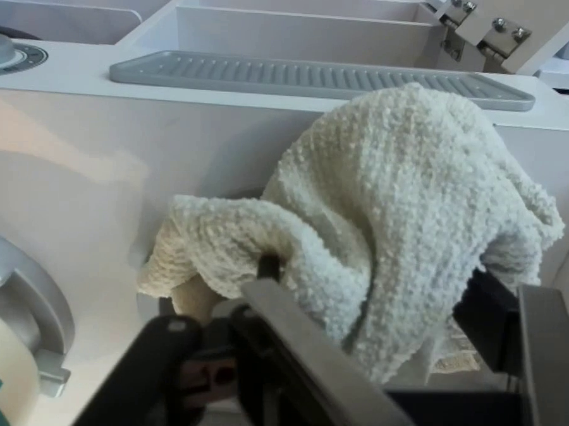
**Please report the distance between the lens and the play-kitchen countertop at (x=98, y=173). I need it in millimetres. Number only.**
199

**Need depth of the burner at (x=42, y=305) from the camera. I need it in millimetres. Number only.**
230

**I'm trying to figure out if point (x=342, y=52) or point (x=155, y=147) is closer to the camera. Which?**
point (x=155, y=147)

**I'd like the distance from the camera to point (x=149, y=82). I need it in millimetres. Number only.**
204

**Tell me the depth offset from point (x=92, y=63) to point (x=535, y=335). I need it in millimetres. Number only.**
-113

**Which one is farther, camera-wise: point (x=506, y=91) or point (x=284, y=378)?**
point (x=506, y=91)

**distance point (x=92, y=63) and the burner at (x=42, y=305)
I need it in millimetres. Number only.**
121

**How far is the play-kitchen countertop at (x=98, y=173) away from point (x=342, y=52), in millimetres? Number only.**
284

